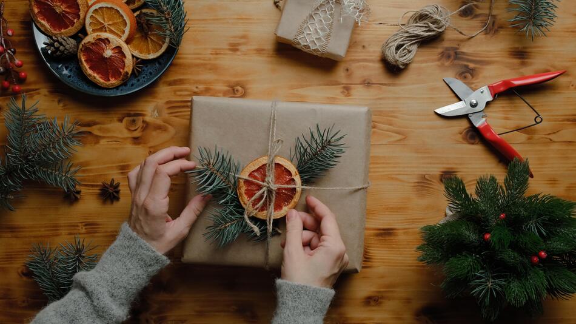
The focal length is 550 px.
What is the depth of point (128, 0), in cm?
82.1
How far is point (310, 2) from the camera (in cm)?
80.7
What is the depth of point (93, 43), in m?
0.799
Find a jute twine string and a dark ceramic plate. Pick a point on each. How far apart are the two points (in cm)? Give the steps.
Jute twine string: pixel (273, 187), depth ≈ 71.8 cm
Dark ceramic plate: pixel (90, 87), depth ≈ 82.1 cm
Offset across the image ≈ 30.9 cm
Depth offset = 82.1 - 71.8 = 10.3 cm
Total distance = sqrt(offset across the image^2 + depth offset^2) = sqrt(30.9^2 + 10.3^2) = 32.6 cm
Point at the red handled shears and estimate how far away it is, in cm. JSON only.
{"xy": [480, 102], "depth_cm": 83.4}
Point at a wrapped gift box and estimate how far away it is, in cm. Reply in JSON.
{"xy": [253, 142], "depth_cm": 76.5}
